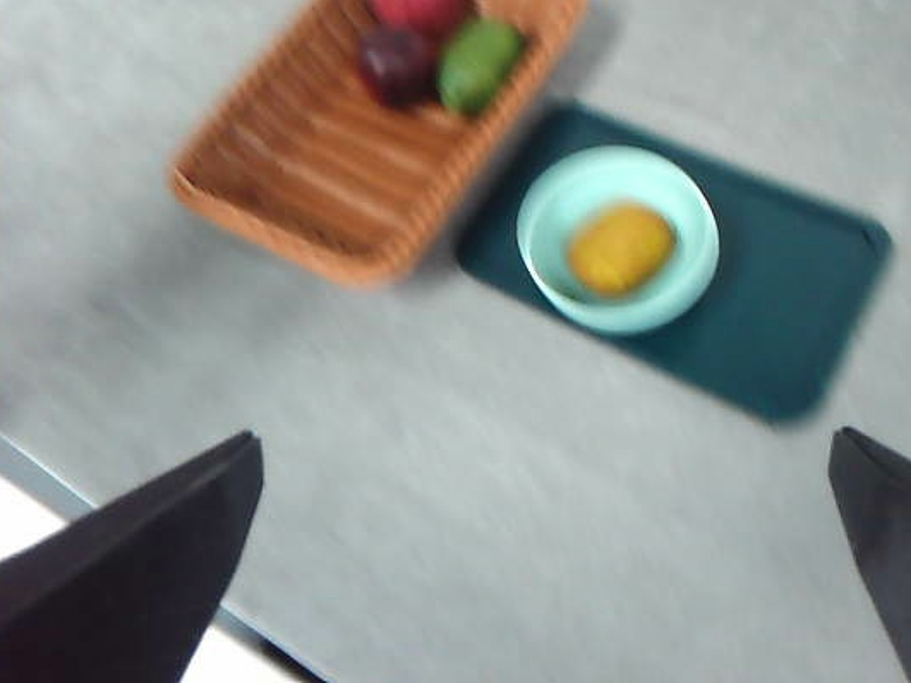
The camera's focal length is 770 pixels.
### Give the along-axis distance from the fingertip plane to the mint-green bowl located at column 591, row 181. (in mm) Use a full sentence.
Looking down the gripper's axis, the fingertips are behind the mint-green bowl by 392 mm.

### If you want to line up with the mint-green bowl, is it a left or a right move? Use a full sentence.
Measured against the claw, the mint-green bowl lies right.

